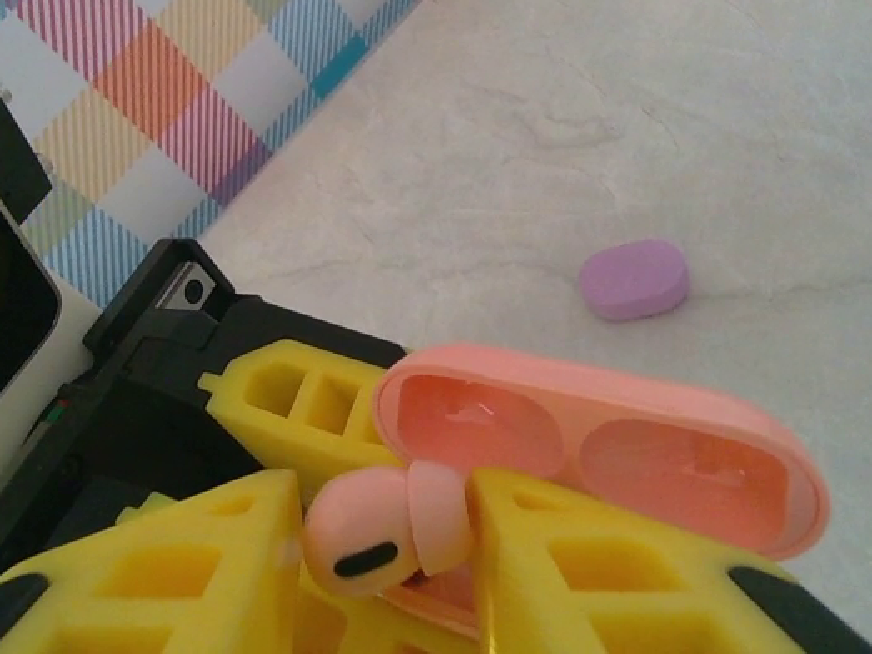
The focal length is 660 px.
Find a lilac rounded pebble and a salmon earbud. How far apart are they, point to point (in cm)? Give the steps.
Lilac rounded pebble: pixel (636, 279), depth: about 37.0 cm
Salmon earbud: pixel (384, 528), depth: about 8.2 cm
Gap across the image: about 15.0 cm
Depth gap = 37.0 - 8.2 = 28.8 cm
Straight-line distance = sqrt(gap across the image^2 + depth gap^2) = sqrt(15.0^2 + 28.8^2) = 32.5 cm
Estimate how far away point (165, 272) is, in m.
0.15
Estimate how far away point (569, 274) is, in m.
0.42
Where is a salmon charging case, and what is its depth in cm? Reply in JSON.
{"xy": [691, 457], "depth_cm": 8.6}
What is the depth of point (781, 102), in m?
0.42
